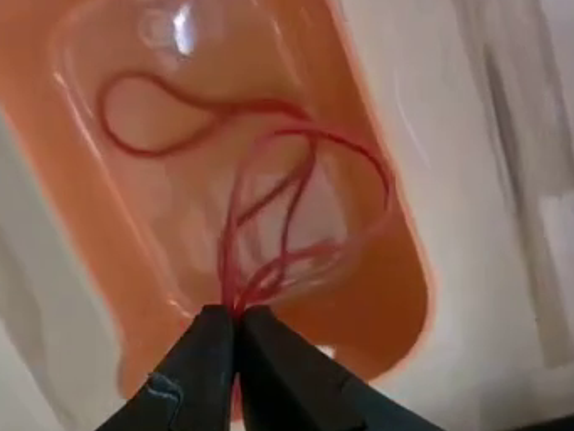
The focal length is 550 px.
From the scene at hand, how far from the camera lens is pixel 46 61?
18.9 cm

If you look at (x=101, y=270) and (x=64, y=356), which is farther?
(x=64, y=356)

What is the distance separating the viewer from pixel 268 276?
8.65 inches

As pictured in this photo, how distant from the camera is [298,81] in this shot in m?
0.201

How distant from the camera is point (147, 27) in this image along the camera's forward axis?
193mm

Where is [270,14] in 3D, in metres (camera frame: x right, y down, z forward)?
(-0.007, -0.069, 0.195)

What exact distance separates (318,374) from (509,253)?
167 mm

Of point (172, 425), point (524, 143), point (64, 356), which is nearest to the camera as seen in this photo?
point (172, 425)

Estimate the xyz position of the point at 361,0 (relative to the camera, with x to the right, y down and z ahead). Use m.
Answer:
(0.024, -0.072, 0.196)

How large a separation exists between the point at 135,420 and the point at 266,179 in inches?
6.09

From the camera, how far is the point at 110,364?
236 mm

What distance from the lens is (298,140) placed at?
205 mm

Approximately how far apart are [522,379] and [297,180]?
0.126 m

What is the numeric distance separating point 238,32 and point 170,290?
0.102m

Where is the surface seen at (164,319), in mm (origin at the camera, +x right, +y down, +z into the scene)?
(-51, 43, 219)

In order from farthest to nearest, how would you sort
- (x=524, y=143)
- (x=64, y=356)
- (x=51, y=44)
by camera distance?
(x=64, y=356) > (x=524, y=143) > (x=51, y=44)

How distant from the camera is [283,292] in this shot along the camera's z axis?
0.221 meters

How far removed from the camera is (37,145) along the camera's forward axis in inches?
7.04

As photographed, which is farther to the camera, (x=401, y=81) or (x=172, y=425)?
(x=401, y=81)

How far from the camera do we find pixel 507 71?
0.670 ft

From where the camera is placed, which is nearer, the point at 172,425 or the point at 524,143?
the point at 172,425

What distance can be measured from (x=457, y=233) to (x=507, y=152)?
34 millimetres
